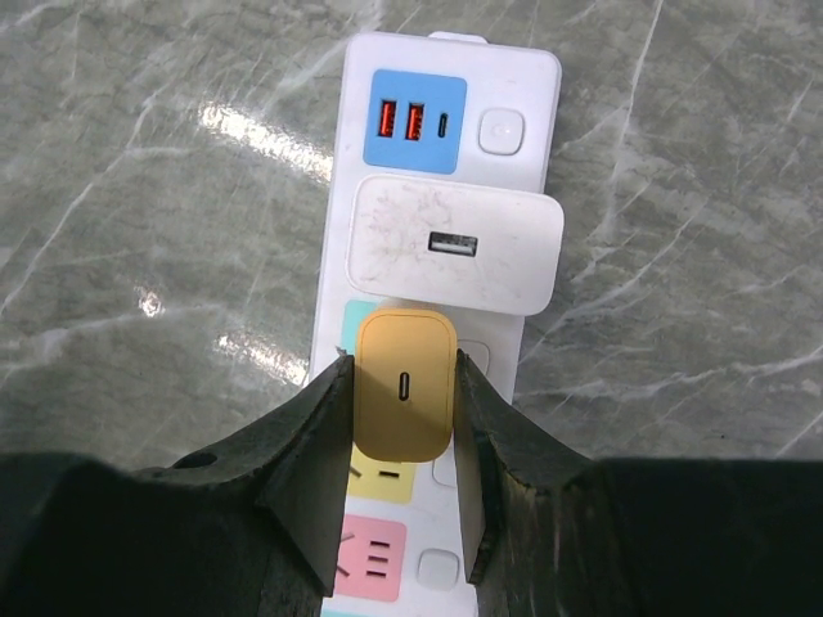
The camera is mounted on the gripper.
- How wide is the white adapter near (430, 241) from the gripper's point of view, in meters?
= 0.031
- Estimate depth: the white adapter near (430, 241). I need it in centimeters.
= 13.0
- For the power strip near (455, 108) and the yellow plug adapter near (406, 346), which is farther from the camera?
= power strip
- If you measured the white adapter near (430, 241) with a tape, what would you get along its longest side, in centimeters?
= 5.3
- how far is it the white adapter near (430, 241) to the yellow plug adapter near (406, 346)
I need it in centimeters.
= 2.9
